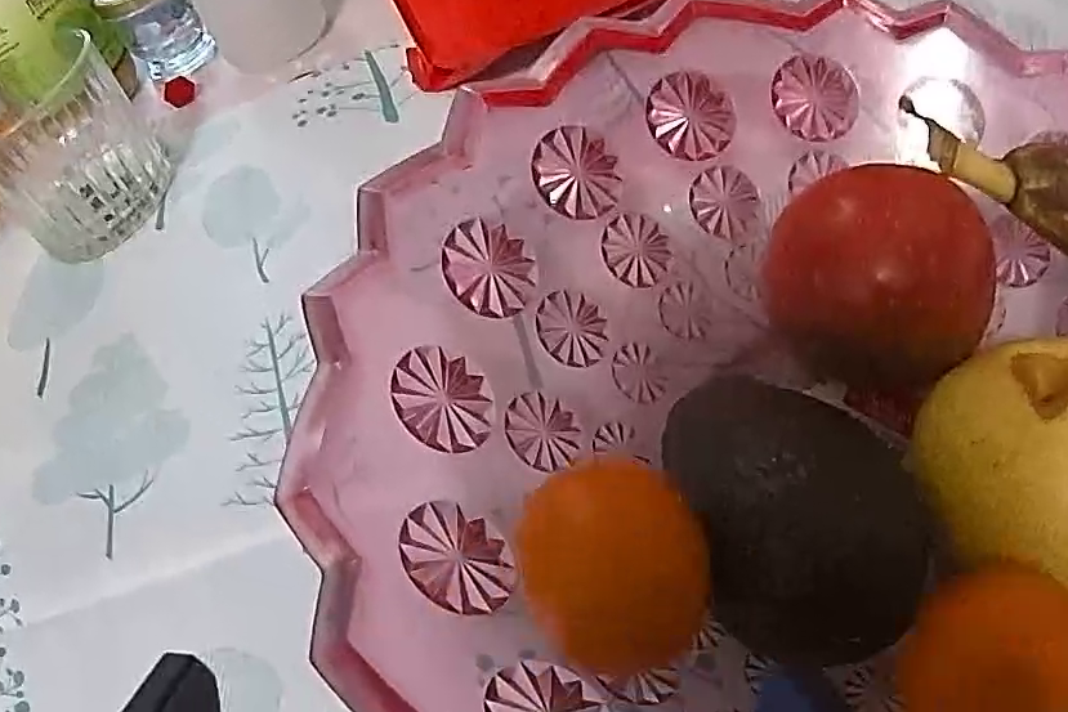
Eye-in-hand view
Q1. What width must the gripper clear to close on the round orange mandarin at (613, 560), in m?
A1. ~0.040 m.

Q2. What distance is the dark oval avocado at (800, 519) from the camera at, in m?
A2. ~0.156 m.

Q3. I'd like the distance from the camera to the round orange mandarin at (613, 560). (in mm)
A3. ~155 mm.

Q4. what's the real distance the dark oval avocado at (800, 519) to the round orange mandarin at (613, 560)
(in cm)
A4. ~4.1 cm.

